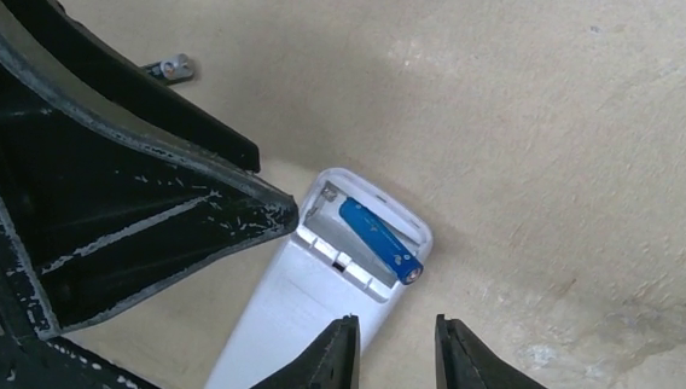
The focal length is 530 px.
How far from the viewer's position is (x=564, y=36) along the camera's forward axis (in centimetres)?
18.0

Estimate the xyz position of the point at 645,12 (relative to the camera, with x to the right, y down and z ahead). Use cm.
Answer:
(10.2, -6.1, 16.9)

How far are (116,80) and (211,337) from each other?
139 millimetres

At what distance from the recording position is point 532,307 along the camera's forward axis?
0.197 meters

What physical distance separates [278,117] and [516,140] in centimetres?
10.1

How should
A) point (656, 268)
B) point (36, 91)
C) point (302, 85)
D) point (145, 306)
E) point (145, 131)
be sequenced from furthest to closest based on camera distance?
point (145, 306), point (302, 85), point (656, 268), point (145, 131), point (36, 91)

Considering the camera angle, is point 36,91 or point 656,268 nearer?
point 36,91

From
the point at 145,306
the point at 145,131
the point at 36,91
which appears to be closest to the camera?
the point at 36,91

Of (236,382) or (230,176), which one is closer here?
(230,176)

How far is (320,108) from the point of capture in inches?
8.79

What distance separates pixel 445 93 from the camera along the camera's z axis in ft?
0.659

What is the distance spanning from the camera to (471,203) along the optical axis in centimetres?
20.2

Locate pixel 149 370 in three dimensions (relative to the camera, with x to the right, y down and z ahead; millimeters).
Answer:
(-102, 94, 286)

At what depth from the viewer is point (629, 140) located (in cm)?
17.5

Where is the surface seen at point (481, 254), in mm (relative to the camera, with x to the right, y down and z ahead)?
(55, 24, 203)

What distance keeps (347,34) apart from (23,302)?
0.470 feet

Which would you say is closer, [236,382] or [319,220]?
[319,220]

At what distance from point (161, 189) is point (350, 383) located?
0.079 m

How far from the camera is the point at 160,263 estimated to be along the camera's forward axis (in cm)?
17.0

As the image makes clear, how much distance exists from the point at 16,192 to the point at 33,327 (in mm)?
37

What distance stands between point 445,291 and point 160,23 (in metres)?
0.174

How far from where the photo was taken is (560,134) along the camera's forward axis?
185mm

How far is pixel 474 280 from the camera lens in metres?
0.205
